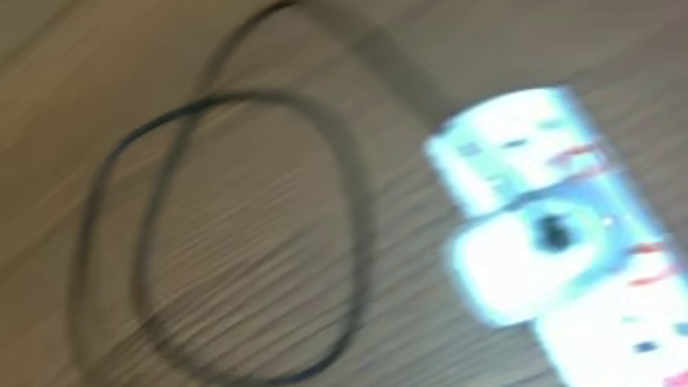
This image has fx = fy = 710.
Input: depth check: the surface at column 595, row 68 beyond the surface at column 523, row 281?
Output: Yes.
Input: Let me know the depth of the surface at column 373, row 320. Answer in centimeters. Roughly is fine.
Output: 40 cm.
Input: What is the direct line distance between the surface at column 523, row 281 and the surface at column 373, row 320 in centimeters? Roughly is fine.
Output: 10 cm.
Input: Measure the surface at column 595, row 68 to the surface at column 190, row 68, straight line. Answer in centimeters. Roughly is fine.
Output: 25 cm.
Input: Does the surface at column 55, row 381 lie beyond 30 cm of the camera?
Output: Yes.
